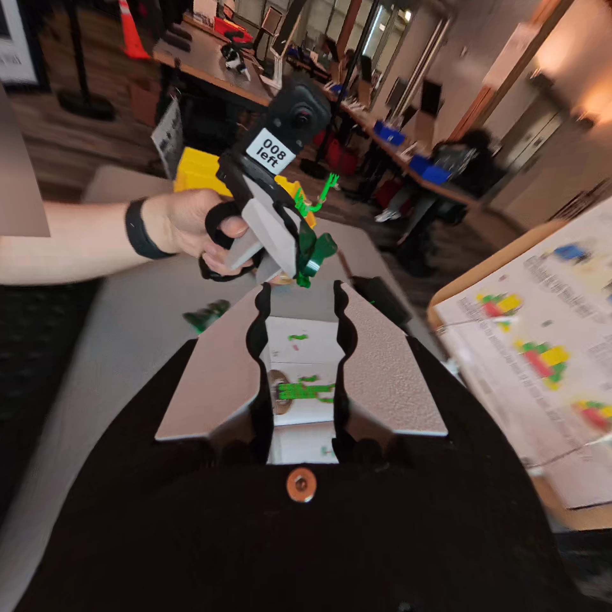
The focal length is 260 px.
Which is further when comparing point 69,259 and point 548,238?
point 548,238

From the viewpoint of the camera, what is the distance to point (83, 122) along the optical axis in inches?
79.74

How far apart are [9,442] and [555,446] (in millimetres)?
561

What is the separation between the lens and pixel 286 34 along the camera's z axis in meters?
1.573

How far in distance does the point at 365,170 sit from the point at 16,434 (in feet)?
15.658

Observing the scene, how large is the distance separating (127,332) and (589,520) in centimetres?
58.0

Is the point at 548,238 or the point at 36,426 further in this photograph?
the point at 548,238

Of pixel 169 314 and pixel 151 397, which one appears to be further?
pixel 169 314

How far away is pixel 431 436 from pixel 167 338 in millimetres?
391

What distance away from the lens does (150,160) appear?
2.046m

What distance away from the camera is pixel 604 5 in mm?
3813

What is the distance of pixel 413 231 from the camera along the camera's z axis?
246.3cm

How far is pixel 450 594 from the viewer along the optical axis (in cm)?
3.8

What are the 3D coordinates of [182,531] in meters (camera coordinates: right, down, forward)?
(-0.021, 0.039, 0.044)

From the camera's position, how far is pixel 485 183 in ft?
7.987

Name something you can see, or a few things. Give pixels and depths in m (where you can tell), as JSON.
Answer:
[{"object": "printed sheet", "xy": [529, 347], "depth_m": 0.344}, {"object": "bright green stem", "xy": [329, 185]}, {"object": "leaf assembly", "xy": [316, 251], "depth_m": 0.162}, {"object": "open instruction booklet", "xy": [298, 364], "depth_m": 0.433}]

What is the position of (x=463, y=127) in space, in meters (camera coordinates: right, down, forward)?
(1.771, -2.007, 2.879)

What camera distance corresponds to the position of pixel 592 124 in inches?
186.51
